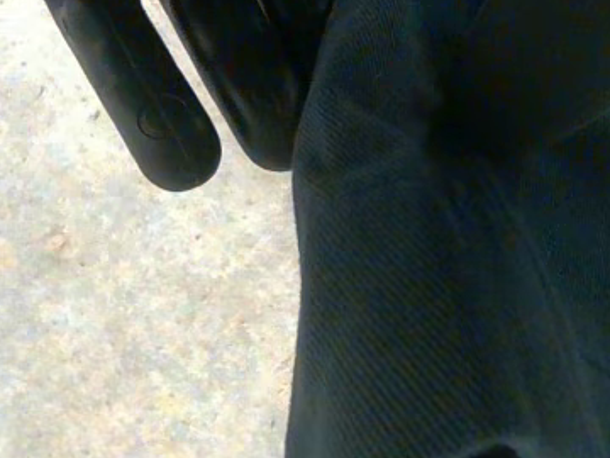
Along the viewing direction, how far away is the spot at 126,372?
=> 746 millimetres
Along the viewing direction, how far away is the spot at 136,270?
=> 745 millimetres
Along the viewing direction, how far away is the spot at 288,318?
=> 782 millimetres
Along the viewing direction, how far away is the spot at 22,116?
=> 715 millimetres
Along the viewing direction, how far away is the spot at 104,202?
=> 735 millimetres
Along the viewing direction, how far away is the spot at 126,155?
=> 739 millimetres
